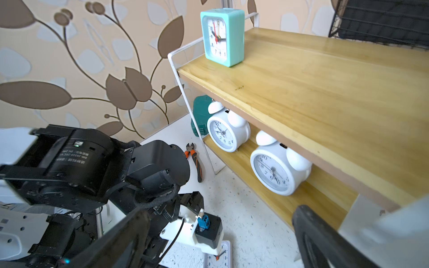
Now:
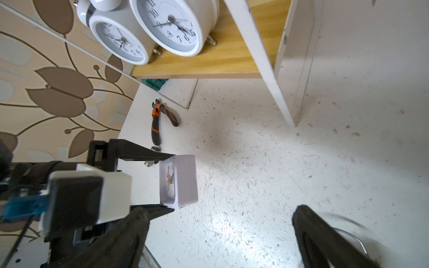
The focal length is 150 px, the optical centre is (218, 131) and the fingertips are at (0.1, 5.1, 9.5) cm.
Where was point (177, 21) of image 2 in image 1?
[275, 172]
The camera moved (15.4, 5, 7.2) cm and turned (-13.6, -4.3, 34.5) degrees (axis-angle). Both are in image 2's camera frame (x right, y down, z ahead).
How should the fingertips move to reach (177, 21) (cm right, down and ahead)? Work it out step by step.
In image 1: (275, 172)
Lens distortion: small
With the camera's turn undone = (275, 172) rotated by (13.6, 4.3, -34.5) degrees = (290, 95)
Shift in x = 290 − 177 = 113 px
Pixels from centre = 290 − 218 = 72 px
Depth = (focal length × move right − pixels from centre × move ahead) ÷ shift = (150 × 15.4 − 72 × 7.2) ÷ 113 = (2310 − 518.4) ÷ 113 = 1791.6 ÷ 113 = 15.9 cm
Right of the camera ≈ -4.3 cm
Down from the camera ≈ -10.9 cm
Offset = (right, down, depth) − fingertips = (-4.3, -10.9, 15.9) − (0.1, 5.1, 9.5) = (-4.4, -16.0, 6.4) cm
Between the fingers? no
